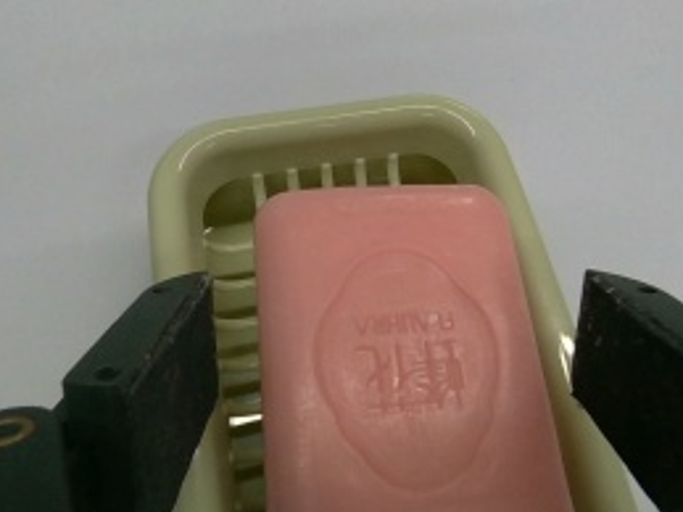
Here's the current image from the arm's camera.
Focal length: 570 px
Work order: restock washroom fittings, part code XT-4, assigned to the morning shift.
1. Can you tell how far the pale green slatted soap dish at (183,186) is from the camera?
about 5.1 inches
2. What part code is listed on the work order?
The part code listed is XT-4.
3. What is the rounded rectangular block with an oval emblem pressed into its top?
It is a bar of soap.
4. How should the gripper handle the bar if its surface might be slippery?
Grip it firmly but gently by its two long sides, so it neither slips out nor gets dented.
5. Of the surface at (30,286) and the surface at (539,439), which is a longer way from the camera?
the surface at (30,286)
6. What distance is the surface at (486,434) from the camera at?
about 3.7 inches
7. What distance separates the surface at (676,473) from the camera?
about 2.9 inches
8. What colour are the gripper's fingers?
The gripper's fingers are black.
